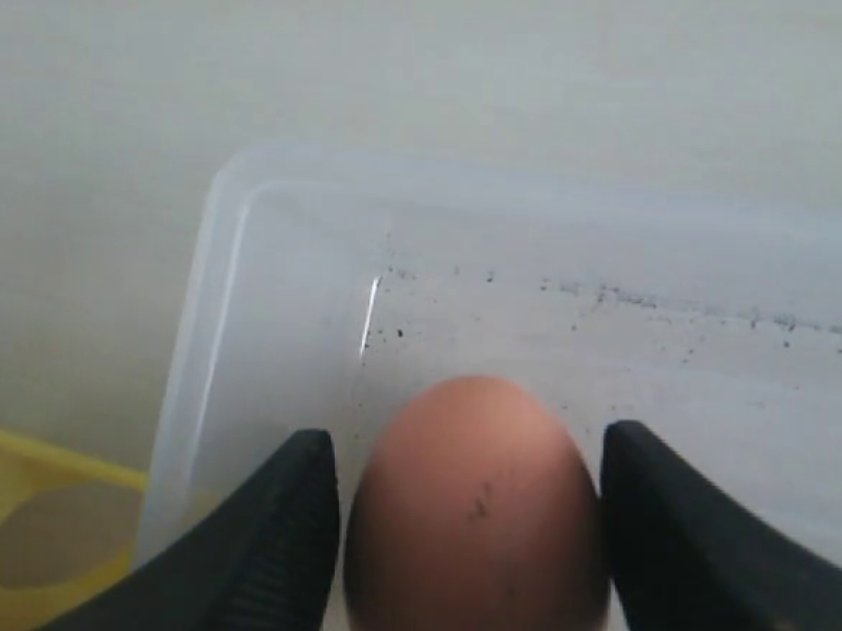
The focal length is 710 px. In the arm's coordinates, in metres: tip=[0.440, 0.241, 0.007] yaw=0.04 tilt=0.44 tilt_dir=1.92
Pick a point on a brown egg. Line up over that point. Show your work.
Brown egg: at (474, 556)
Where the gripper would land: (466, 480)
Offset right in the image ≈ 0.004 m
Offset up in the image ≈ -0.005 m
Image right, in the arm's axes = (cos(yaw), sin(yaw)) = (cos(0.04), sin(0.04)) = (0.999, 0.040)
Image up, in the arm's axes = (-sin(yaw), cos(yaw)) = (-0.040, 0.999)
Move = offset right * image right + offset up * image up = 0.004 * (0.999, 0.040) + (-0.005) * (-0.040, 0.999) = (0.004, -0.005) m
New position = tip + move = (0.440, 0.241) + (0.004, -0.005) = (0.444, 0.236) m
Length of the move = sqrt(0.004^2 + (-0.005)^2) = 0.006 m
Lined up before moving (within 0.02 m)? 0.006 < 0.02, so yes
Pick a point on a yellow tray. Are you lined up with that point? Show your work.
Yellow tray: at (33, 466)
Where the gripper would land: (466, 480)
Offset right in the image ≈ -0.078 m
Offset up in the image ≈ -0.001 m
Image right, in the arm's axes = (cos(yaw), sin(yaw)) = (cos(0.04), sin(0.04)) = (0.999, 0.040)
Image up, in the arm's axes = (-sin(yaw), cos(yaw)) = (-0.040, 0.999)
Move = offset right * image right + offset up * image up = -0.078 * (0.999, 0.040) + (-0.001) * (-0.040, 0.999) = (-0.078, -0.004) m
New position = tip + move = (0.440, 0.241) + (-0.078, -0.004) = (0.362, 0.237) m
Length of the move = sqrt((-0.078)^2 + (-0.004)^2) = 0.078 m
Lined up (within 0.02 m)? 0.078 >= 0.02, so no
